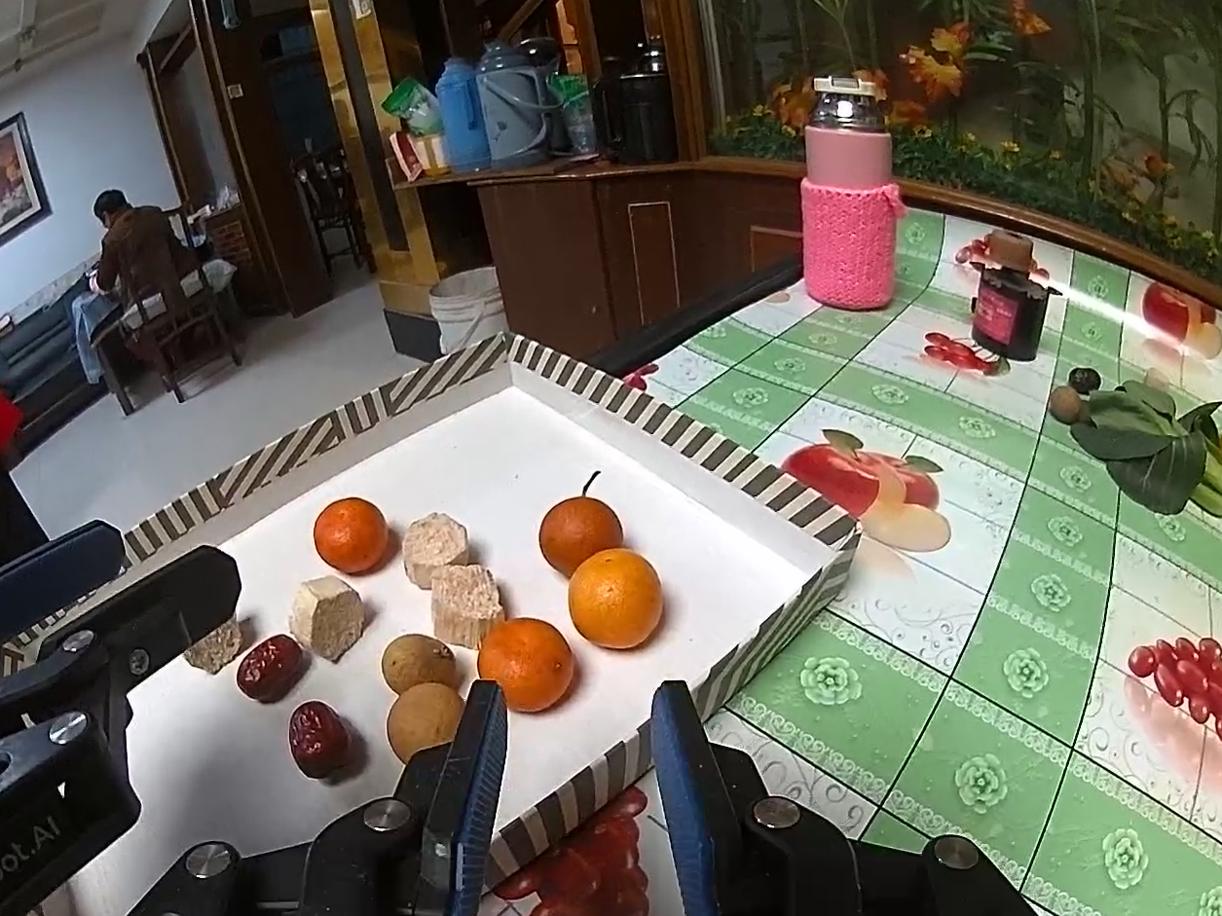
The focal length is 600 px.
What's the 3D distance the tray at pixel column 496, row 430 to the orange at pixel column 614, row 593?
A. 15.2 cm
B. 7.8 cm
A
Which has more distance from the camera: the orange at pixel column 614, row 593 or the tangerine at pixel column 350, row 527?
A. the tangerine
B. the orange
A
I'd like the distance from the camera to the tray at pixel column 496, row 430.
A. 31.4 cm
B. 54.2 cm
A
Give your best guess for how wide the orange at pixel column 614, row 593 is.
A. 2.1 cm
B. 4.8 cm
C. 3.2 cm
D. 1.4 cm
C
